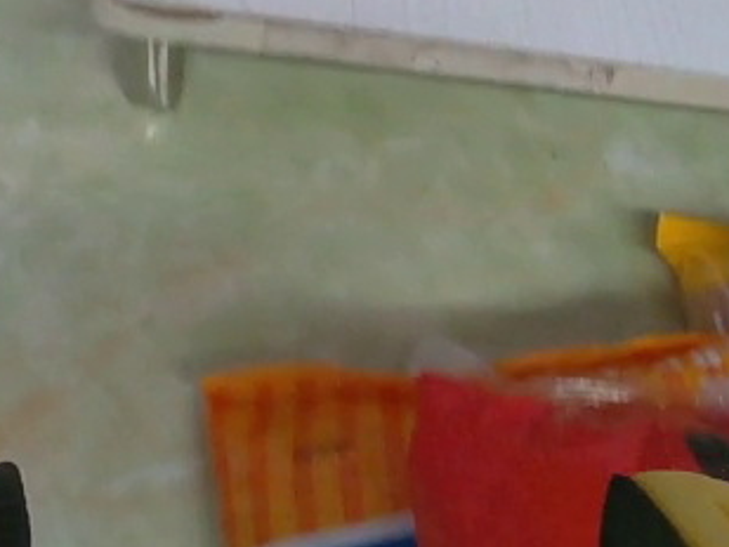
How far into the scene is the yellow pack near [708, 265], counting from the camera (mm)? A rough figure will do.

326

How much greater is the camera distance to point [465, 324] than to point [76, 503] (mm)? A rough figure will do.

56

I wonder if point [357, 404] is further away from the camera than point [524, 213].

Nope

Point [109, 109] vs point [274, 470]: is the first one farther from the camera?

Yep

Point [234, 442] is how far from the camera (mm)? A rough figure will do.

253

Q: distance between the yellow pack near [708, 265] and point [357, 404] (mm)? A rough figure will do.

143

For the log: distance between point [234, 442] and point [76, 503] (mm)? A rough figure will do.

50

